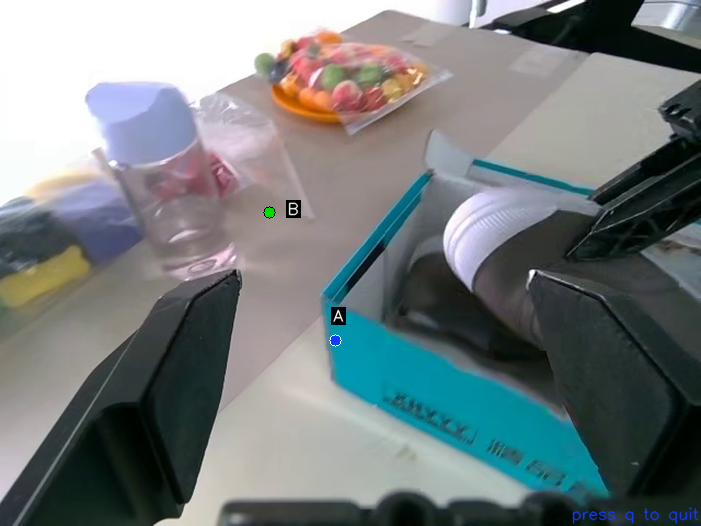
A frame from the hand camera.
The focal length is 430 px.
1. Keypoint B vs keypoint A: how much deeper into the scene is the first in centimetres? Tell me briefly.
The gap is 15.6 cm.
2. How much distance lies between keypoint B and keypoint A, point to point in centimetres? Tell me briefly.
18.9 cm or so.
